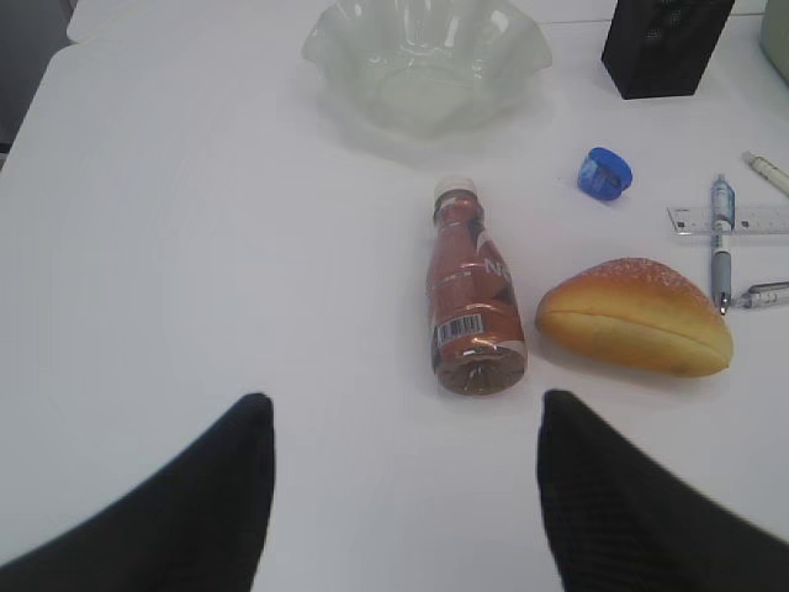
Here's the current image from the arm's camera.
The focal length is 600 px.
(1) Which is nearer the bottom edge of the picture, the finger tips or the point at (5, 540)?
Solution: The point at (5, 540) is nearer the bottom of the picture than the finger tips.
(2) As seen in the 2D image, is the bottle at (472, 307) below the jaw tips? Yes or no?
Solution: No.
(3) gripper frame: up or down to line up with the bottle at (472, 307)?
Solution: Move down.
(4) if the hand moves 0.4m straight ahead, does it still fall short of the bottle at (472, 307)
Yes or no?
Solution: no
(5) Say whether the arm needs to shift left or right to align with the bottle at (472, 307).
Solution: Hmm, right.
